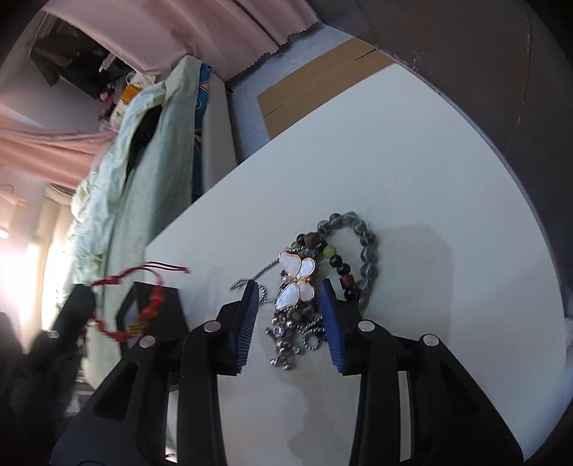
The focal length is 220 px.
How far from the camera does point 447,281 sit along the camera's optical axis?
9.9cm

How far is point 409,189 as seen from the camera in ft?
0.412

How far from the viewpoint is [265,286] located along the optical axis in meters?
0.171

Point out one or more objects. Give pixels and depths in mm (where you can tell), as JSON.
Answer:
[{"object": "butterfly pendant", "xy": [297, 278], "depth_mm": 144}, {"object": "silver chain", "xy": [287, 341]}, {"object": "red cord", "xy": [143, 312]}, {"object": "bead bracelet", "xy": [358, 247]}]

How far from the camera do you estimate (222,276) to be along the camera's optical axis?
20.3 cm

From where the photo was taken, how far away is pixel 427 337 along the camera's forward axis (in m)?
0.064

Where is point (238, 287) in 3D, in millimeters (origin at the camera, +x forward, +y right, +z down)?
(188, -43, 51)

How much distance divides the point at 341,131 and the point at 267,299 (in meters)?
0.150

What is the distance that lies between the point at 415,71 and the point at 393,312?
3.085 ft

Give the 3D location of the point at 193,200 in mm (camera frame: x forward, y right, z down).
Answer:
(536, -243, -76)

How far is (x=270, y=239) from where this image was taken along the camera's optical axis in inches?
7.14

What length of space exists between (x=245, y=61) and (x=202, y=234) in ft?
4.929

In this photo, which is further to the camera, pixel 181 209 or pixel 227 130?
pixel 227 130

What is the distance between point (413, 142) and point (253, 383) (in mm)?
226

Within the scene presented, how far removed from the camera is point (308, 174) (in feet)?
0.578

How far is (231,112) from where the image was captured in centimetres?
122.7

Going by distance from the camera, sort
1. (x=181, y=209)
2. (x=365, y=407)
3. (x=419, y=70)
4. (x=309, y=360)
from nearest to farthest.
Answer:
(x=365, y=407) < (x=309, y=360) < (x=181, y=209) < (x=419, y=70)

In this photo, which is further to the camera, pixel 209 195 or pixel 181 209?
pixel 181 209
